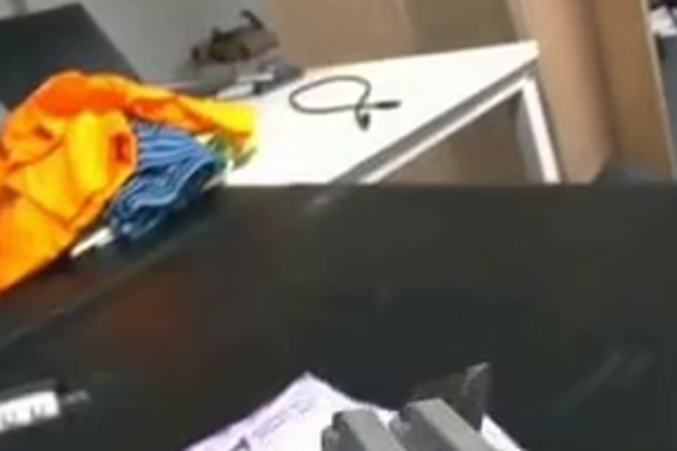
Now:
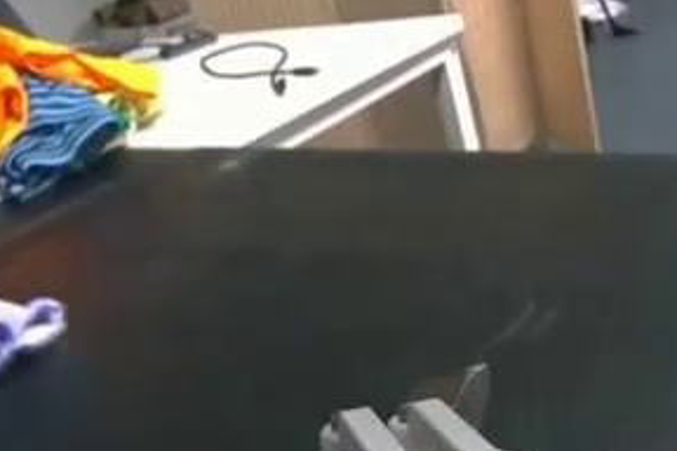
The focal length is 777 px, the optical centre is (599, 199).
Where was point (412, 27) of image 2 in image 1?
[489, 55]
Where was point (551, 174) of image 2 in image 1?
[634, 207]
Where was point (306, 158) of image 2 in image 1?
[394, 193]
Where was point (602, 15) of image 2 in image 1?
[674, 30]
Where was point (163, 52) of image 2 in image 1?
[256, 89]
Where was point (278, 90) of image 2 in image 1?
[363, 124]
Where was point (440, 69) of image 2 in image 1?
[517, 97]
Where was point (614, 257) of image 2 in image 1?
out of view
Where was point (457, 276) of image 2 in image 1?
[544, 315]
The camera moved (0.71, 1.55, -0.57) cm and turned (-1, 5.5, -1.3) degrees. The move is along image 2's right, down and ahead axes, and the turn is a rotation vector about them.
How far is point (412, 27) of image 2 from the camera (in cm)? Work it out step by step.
In image 1: (489, 55)
Lens distortion: small
Without the rotation = (489, 55) rotated by (1, -5.5, 1.3) degrees = (415, 35)
Parallax in y = 35 - 27 = 8 px, too small to triangulate
Estimated depth ~ 136.0 cm
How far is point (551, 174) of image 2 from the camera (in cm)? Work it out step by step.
In image 1: (634, 207)
Lens distortion: small
Without the rotation = (634, 207) rotated by (1, -5.5, 1.3) degrees = (559, 193)
Parallax in y = 193 - 174 = 19 px
Pixels from centre = 193 - 199 = -6 px
Depth = (focal length * move down - pixels from centre * move ahead) / parallax = (777 * 1.55 - (-6) * (-0.57)) / 19 = (1204.35 - 3.42) / 19 = 1200.93 / 19 = 63.2 cm
